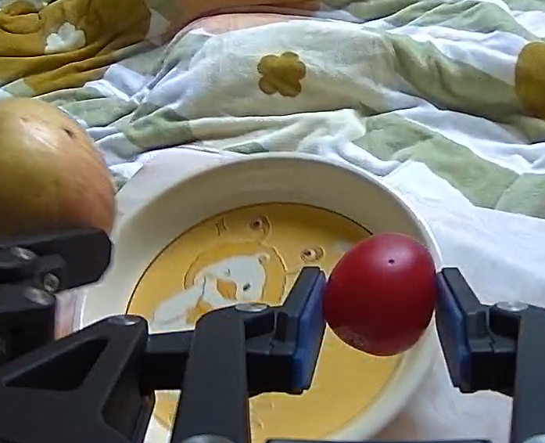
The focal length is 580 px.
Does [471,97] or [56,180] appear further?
[471,97]

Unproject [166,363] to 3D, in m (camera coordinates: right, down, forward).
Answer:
(-0.018, 0.024, 0.096)

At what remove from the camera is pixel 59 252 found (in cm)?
15.6

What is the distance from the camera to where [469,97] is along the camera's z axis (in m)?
0.661

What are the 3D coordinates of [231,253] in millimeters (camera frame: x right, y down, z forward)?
(-25, 19, 350)

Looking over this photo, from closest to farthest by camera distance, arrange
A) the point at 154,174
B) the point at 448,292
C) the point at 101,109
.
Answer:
the point at 448,292
the point at 154,174
the point at 101,109

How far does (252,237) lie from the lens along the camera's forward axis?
353mm

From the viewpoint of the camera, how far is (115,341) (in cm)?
9.2

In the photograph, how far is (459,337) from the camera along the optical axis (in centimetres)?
10.4

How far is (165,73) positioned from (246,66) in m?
0.143

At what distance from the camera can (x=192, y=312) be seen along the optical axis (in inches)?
12.92

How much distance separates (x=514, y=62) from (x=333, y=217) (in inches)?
16.58

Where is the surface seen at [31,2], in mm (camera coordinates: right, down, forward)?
(-441, -364, 919)

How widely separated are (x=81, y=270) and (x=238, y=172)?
8.03 inches

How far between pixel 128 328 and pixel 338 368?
207mm

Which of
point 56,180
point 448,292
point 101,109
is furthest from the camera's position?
point 101,109

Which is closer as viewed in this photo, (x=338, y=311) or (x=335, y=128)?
(x=338, y=311)

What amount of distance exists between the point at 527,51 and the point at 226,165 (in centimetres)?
45.9

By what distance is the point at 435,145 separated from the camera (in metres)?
0.633

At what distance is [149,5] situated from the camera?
2.939ft

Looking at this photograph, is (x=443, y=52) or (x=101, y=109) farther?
(x=101, y=109)

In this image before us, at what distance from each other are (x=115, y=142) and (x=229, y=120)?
0.159 m

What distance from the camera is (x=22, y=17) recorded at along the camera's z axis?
0.899 meters
